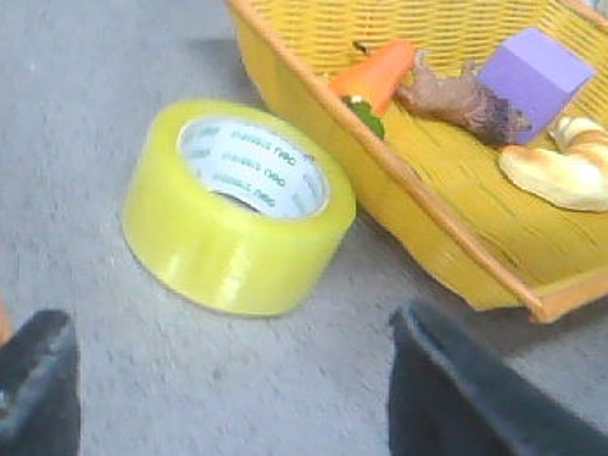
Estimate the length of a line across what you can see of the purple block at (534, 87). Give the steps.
Physical size: about 6.3 cm
Opposite edges: (496, 53), (560, 110)
Size in pixels = sqrt((560 - 496)^2 + (110 - 53)^2) = 86 px
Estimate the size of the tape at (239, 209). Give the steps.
Physical size: about 10.1 cm
Opposite edges: (139, 161), (330, 257)
Size in pixels = sqrt((330 - 139)^2 + (257 - 161)^2) = 214 px
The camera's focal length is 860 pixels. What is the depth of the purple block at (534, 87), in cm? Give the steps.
Depth = focal length * physical size / size in pixels = 860 * 6.3 / 86 = 63.0 cm
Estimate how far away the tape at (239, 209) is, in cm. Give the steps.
Depth = focal length * physical size / size in pixels = 860 * 10.1 / 214 = 40.6 cm
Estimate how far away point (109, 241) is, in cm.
41.5
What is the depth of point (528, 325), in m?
0.491
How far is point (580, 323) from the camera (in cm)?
51.2
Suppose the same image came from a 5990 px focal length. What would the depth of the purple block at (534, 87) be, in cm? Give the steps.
Depth = focal length * physical size / size in pixels = 5990 * 6.3 / 86 = 438.8 cm
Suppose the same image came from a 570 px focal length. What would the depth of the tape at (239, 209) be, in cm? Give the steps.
Depth = focal length * physical size / size in pixels = 570 * 10.1 / 214 = 26.9 cm
